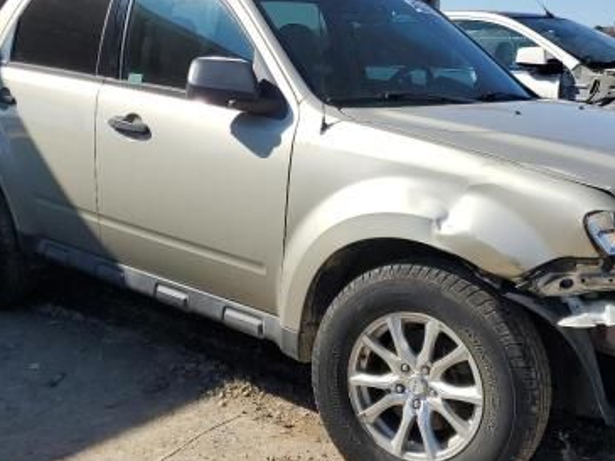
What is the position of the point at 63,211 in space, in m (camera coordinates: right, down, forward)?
(-1.21, -0.10, 4.40)

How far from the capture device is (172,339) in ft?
15.2

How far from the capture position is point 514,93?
413 centimetres

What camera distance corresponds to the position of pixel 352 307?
10.1 feet

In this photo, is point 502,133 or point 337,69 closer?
point 502,133

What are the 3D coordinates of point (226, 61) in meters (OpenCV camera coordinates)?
(-0.31, -0.64, 3.29)

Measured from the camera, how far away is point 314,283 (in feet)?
10.7

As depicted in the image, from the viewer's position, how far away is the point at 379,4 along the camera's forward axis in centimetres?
428

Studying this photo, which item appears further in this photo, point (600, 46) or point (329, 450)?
point (600, 46)

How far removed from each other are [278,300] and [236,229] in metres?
0.35

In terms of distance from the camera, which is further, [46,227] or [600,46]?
[600,46]

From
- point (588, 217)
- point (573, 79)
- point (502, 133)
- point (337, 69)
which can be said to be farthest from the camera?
point (573, 79)

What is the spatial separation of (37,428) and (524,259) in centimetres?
219

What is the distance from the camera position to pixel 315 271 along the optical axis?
3222 mm

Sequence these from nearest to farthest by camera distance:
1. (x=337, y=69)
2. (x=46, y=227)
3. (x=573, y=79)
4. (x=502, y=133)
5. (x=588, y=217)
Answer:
1. (x=588, y=217)
2. (x=502, y=133)
3. (x=337, y=69)
4. (x=46, y=227)
5. (x=573, y=79)

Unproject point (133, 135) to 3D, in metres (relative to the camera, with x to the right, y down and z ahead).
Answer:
(-0.77, -0.43, 3.91)

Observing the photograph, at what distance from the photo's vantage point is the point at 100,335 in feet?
15.5

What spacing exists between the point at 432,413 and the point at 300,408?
99 centimetres

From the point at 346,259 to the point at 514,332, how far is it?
0.76 metres

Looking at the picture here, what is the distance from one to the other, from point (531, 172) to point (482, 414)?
811 mm

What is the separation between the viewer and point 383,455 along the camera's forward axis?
3069mm

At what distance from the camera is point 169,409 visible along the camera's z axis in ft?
12.6

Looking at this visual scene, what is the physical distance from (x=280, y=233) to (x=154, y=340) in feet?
5.09
